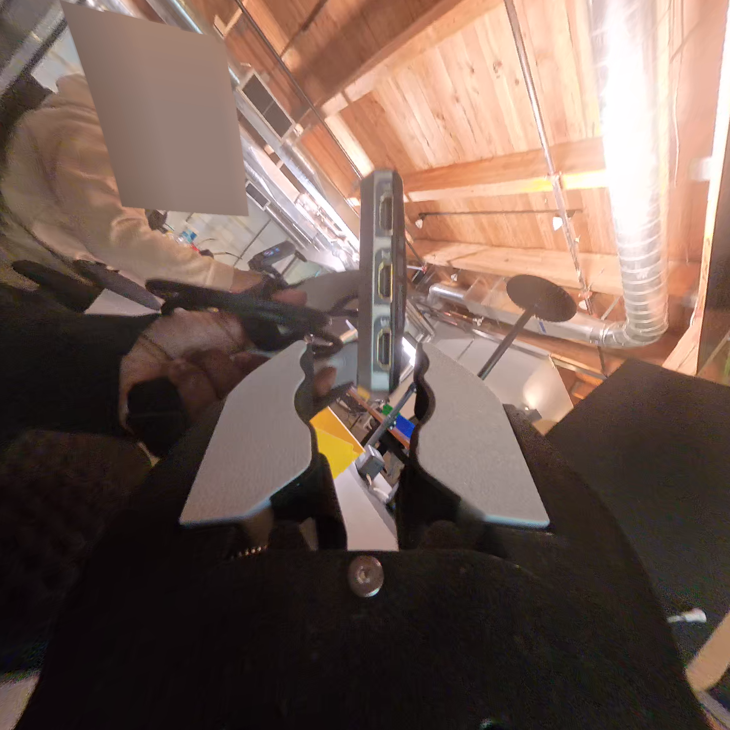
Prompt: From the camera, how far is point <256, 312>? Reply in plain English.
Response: The z-distance from the camera to point <256, 312> is 175 mm.

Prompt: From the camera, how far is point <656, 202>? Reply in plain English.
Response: The z-distance from the camera to point <656, 202> is 1752 mm.

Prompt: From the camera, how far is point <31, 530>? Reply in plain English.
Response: The z-distance from the camera to point <31, 530> is 175 mm.

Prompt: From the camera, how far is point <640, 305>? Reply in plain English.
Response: The z-distance from the camera to point <640, 305> is 2371 mm.

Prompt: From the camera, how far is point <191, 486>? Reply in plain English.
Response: The z-distance from the camera to point <191, 486> is 68 mm.

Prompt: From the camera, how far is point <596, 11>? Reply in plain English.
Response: The z-distance from the camera to point <596, 11> is 1240 mm.

